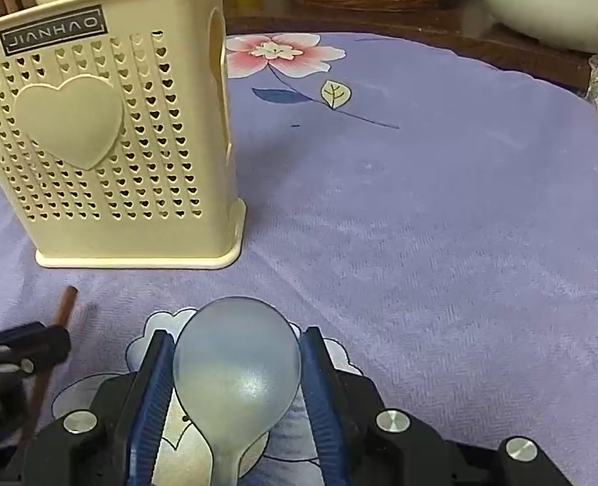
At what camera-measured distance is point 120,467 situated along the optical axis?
6.5 cm

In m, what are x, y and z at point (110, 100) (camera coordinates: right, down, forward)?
(-0.080, -0.062, 0.169)

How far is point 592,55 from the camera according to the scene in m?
0.518

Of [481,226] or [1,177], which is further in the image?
[481,226]

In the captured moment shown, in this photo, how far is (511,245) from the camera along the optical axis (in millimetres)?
236

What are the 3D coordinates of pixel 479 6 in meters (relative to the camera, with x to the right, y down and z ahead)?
(0.364, -0.445, 0.709)

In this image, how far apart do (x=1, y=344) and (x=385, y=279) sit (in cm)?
18.4

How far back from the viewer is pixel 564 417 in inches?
6.13

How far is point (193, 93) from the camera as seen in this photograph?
171 mm

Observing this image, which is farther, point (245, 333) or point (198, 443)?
point (198, 443)

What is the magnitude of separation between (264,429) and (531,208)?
8.95 inches

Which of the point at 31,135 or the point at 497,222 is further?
the point at 497,222

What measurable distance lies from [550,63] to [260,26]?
0.471m

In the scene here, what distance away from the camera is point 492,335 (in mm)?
194

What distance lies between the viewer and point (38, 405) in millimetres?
168

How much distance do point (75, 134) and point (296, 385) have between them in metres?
0.149

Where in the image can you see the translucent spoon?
(237, 375)

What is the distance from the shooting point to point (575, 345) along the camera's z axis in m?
0.181
